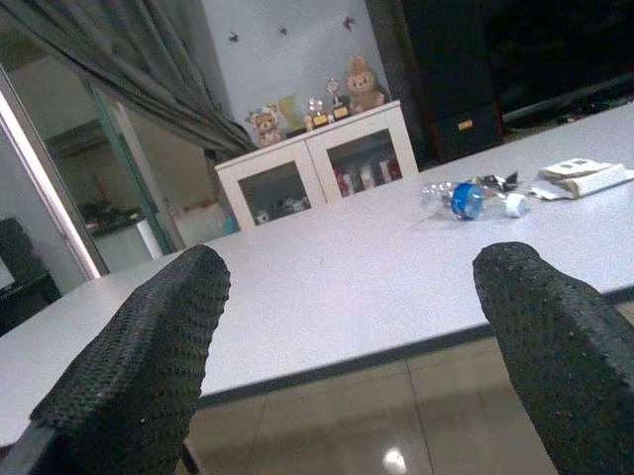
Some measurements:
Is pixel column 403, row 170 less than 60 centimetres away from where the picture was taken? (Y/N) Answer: N
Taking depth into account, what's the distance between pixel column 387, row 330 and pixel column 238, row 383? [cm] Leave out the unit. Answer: 14.9
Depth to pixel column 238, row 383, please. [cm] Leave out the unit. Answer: 37.8
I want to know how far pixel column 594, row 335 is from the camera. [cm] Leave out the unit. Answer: 6.1
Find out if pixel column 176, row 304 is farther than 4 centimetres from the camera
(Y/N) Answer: Y
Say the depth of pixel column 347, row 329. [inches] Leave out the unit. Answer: 15.8
